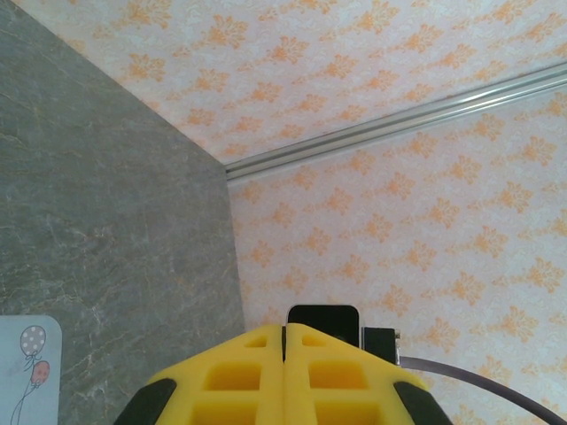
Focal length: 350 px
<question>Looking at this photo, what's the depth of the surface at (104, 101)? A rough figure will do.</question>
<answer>43 centimetres</answer>
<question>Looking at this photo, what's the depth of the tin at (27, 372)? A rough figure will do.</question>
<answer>20 centimetres</answer>
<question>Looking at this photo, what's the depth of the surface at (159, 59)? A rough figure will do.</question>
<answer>46 centimetres</answer>
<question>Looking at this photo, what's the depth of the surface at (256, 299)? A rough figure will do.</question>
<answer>73 centimetres</answer>
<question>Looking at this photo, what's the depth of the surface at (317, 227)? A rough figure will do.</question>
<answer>73 centimetres</answer>
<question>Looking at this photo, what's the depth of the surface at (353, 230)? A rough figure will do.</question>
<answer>70 centimetres</answer>
